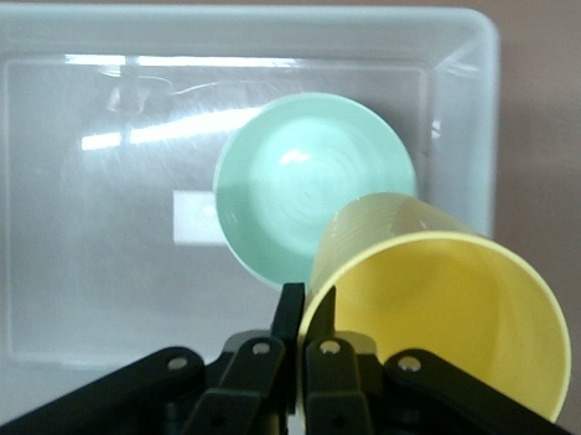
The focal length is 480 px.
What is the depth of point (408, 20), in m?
0.223
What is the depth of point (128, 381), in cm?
10.3
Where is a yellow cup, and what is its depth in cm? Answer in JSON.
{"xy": [440, 293], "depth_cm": 19.7}
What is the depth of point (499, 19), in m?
0.319
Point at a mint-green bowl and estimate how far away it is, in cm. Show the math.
Pixel: (304, 182)
Endpoints: (227, 243), (380, 117)
Apparent size = √((380 − 227)² + (243 − 117)²) = 198 px
Physical size ≈ 12.4 cm
Depth = focal length × physical size / apparent size = 480 × 12.4 / 198 = 30.1 cm
